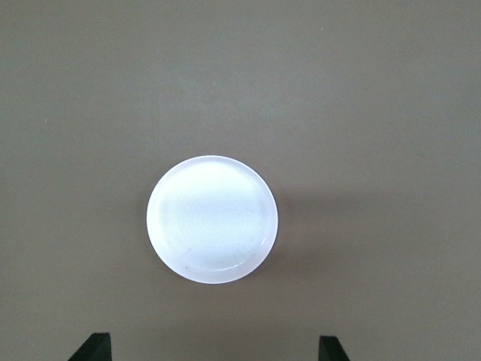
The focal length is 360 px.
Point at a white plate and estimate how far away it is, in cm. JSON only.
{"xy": [212, 206], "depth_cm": 51.3}
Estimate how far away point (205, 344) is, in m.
0.552
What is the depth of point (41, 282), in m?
0.538
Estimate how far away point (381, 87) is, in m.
0.488
